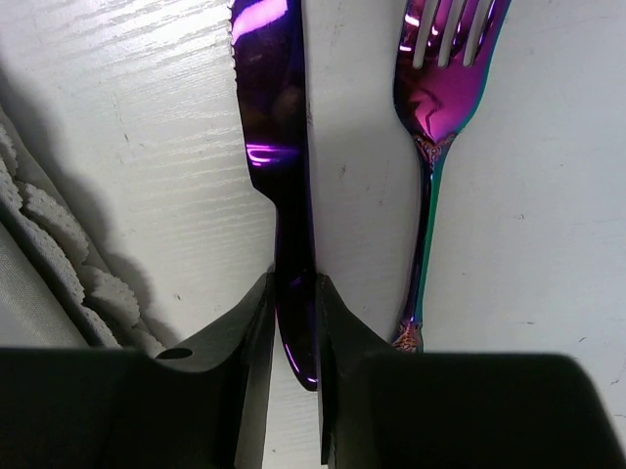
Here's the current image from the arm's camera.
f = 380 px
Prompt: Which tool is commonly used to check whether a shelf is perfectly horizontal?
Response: A spirit level

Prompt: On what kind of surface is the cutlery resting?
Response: The cutlery is resting on a whitish surface with a faint wood-grain texture.

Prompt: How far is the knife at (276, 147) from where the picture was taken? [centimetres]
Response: 12.0 cm

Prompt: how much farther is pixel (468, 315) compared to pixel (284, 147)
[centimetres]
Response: 3.7 cm

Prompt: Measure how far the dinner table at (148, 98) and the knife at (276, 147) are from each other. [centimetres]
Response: 4.1 cm

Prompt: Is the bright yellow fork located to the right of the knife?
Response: There is a fork to the right of the knife, but it is a shiny purple with blue-green tints rather than yellow.

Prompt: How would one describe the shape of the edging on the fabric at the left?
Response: Scalloped, with a wavy outline

